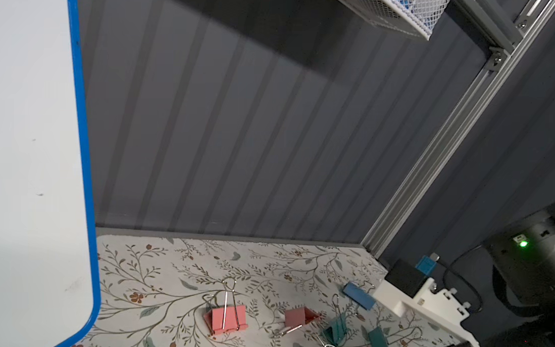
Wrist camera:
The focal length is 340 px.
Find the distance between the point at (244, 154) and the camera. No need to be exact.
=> The depth is 0.53 m.
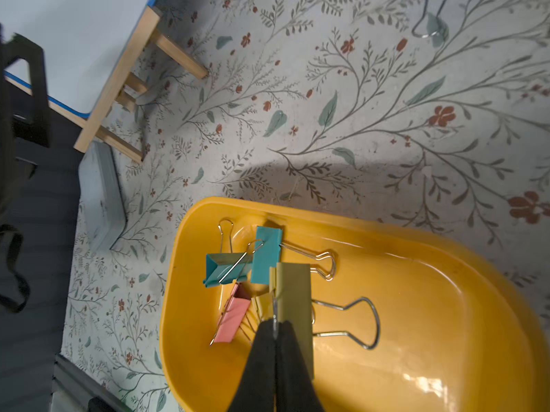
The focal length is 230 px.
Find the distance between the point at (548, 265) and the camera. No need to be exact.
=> The depth is 0.13 m.
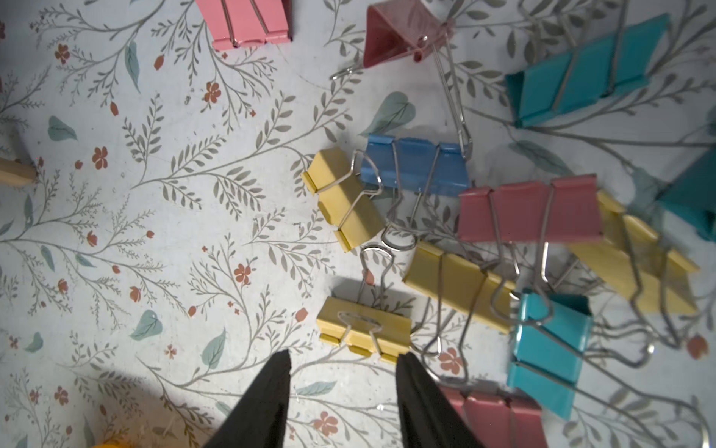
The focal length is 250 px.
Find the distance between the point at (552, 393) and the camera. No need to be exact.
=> The depth is 0.13 m.
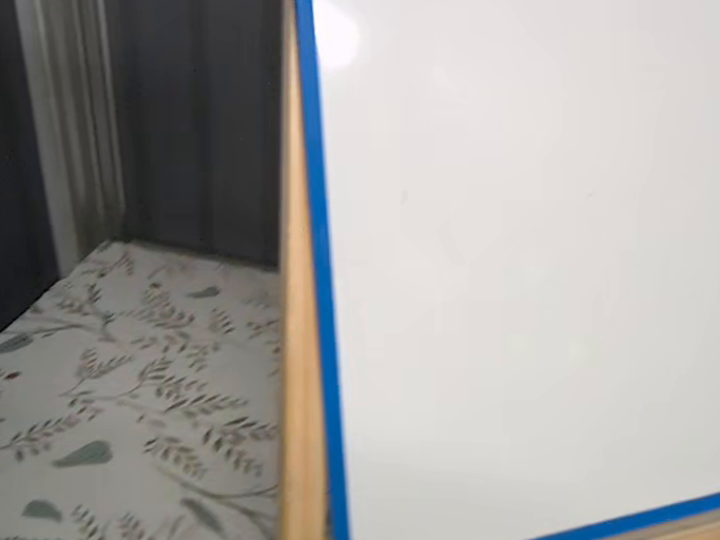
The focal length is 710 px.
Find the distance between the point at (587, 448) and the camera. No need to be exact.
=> The depth is 0.27 m.
